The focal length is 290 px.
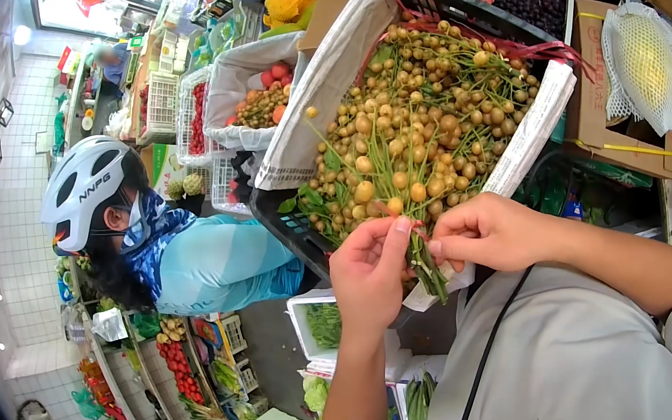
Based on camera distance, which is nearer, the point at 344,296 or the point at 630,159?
the point at 344,296

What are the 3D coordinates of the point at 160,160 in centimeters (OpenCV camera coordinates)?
(-152.3, -39.6, 211.7)

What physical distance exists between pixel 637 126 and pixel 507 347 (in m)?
0.80

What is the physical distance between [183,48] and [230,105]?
199.5 centimetres

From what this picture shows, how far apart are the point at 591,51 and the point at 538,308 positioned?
0.75 m

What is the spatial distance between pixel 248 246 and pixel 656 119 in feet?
3.29

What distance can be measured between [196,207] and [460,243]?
82.1 cm

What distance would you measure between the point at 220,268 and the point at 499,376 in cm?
47.9

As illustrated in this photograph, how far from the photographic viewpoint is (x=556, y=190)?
896 millimetres

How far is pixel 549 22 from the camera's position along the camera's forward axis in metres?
0.55

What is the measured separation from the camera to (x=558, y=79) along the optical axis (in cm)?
25.2

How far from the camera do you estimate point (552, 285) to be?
25.6cm

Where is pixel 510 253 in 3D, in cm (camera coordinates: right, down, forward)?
(16.3, 4.3, 23.5)

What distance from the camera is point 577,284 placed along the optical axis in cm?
23.4

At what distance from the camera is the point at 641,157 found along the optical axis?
1.350 ft

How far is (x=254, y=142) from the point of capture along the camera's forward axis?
34.79 inches

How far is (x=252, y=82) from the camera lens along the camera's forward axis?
1.16 metres

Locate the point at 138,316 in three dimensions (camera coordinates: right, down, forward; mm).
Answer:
(-2031, 1052, 2246)

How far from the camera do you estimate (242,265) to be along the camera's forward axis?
0.56 metres
